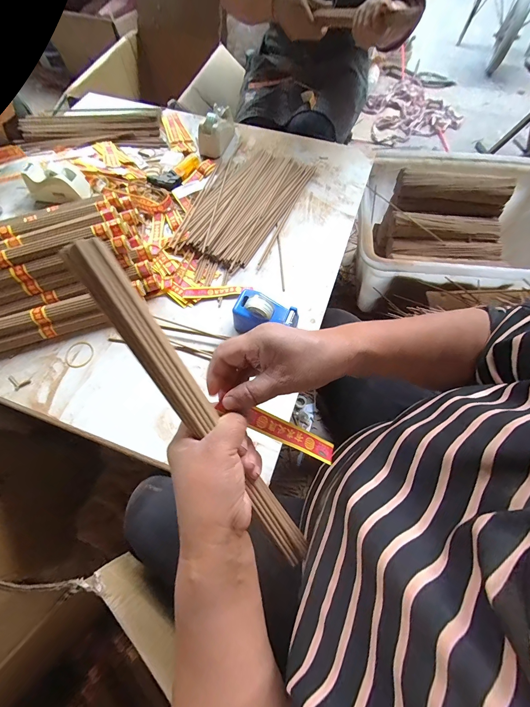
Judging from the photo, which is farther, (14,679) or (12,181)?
(12,181)

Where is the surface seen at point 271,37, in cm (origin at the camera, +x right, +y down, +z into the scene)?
(2.0, -93.5, 86.6)

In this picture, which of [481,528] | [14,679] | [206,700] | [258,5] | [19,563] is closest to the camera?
[481,528]

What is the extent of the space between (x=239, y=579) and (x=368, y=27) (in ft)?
2.986

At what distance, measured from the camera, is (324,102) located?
0.774 metres

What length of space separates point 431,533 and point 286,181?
0.649 metres

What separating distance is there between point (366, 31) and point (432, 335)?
68.1 cm

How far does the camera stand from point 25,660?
53.1 centimetres

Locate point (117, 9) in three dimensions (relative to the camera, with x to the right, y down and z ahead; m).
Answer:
(-0.714, -1.664, 1.413)

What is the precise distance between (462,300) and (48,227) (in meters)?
0.857

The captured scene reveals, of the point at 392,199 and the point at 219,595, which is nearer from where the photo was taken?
the point at 219,595

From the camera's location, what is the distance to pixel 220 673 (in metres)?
0.186

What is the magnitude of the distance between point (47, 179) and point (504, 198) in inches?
45.36

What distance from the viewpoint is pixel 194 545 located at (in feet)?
0.656

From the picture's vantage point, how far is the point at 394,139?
1.361 metres

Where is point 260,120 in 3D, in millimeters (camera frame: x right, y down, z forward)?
(-11, -592, 741)

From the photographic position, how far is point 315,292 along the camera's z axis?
52.1 centimetres

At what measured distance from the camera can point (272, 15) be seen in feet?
2.263

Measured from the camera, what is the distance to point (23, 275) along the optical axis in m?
0.443

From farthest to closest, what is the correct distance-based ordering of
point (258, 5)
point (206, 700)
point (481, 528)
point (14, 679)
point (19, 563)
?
point (258, 5) → point (19, 563) → point (14, 679) → point (206, 700) → point (481, 528)

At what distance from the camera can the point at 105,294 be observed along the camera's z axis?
0.199 metres

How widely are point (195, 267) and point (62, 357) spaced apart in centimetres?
26.7

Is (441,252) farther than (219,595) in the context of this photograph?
Yes
